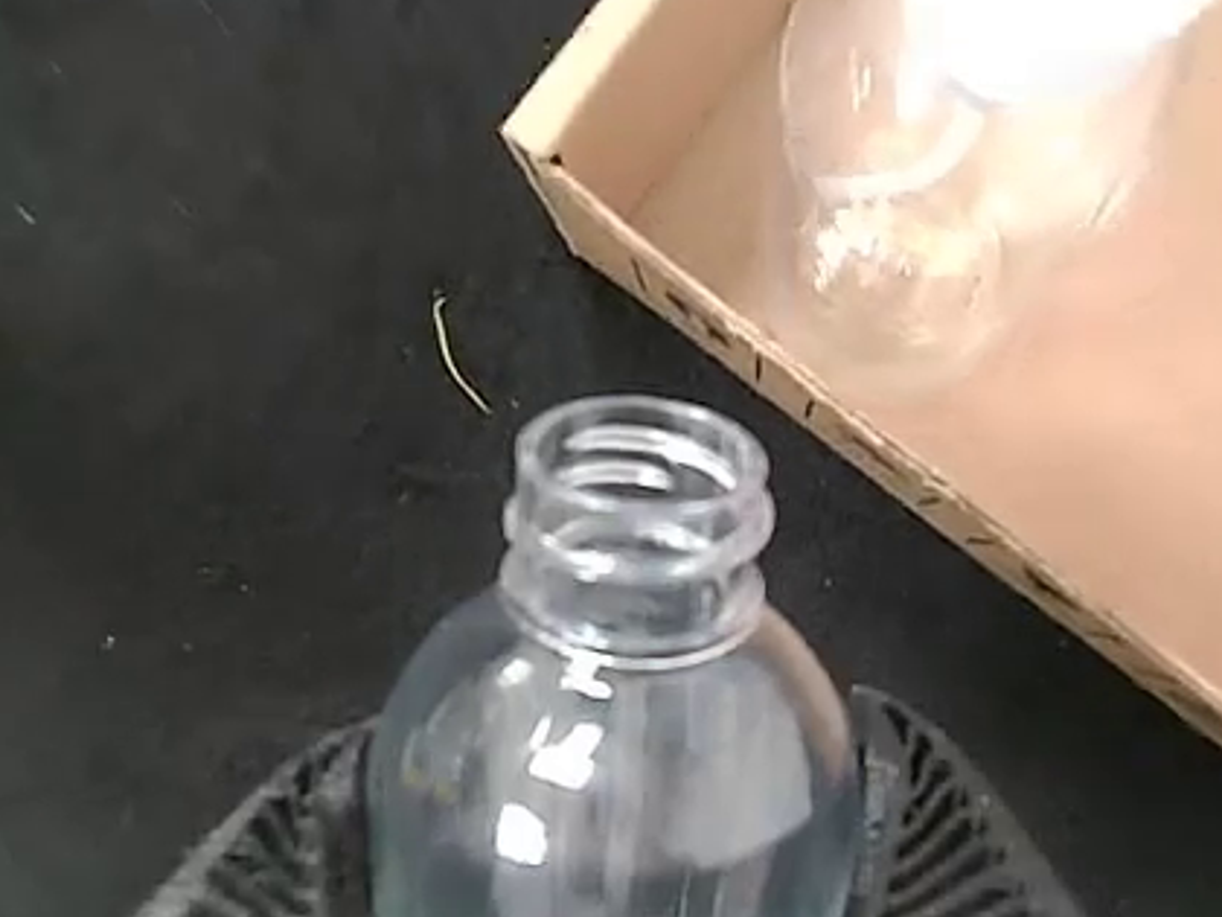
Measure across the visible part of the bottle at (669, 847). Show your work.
Actual size ~ 4.2 cm
Edge pixels: (376, 847), (853, 847)
Apparent size = 853 - 376 = 477 px
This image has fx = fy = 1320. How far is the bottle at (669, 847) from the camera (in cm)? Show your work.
Depth = focal length * actual size / apparent size = 1320 * 4.2 / 477 = 11.6 cm
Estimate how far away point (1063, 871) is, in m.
0.21
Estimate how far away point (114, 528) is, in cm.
22.8
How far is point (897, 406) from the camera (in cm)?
21.7
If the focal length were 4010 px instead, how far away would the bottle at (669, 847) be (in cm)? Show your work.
Depth = focal length * actual size / apparent size = 4010 * 4.2 / 477 = 35.3 cm
